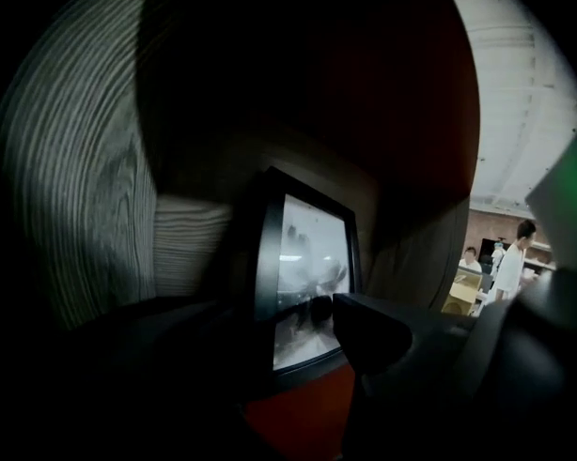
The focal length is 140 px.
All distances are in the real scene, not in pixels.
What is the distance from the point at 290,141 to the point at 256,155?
0.122ft

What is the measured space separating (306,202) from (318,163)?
5.7cm

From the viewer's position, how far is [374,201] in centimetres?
19.9

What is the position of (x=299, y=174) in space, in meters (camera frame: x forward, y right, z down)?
(0.128, 0.010, -0.053)

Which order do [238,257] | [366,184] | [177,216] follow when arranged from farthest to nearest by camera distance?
[366,184] → [238,257] → [177,216]

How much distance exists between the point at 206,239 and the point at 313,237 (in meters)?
0.082

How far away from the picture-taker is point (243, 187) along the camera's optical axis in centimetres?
10.6

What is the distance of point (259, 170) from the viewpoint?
0.361 ft

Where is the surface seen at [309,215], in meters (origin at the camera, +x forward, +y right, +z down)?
(0.108, 0.016, -0.012)

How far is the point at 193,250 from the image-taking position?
3.72 inches

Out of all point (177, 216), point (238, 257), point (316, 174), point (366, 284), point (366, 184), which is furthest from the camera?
point (366, 284)

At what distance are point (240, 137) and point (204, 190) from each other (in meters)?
0.050

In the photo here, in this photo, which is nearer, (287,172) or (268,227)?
(268,227)

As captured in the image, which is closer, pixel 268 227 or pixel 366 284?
pixel 268 227

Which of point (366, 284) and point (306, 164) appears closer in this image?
point (306, 164)

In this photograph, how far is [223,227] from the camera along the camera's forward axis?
0.339ft

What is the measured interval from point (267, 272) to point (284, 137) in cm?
11.4

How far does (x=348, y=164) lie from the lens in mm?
159

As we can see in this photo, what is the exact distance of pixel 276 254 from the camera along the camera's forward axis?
0.293 feet

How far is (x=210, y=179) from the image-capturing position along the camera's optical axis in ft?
0.305

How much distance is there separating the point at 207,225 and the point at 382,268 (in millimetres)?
259

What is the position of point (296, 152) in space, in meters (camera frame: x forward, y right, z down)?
(0.123, 0.007, -0.073)

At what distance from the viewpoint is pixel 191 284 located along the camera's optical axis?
0.096 meters
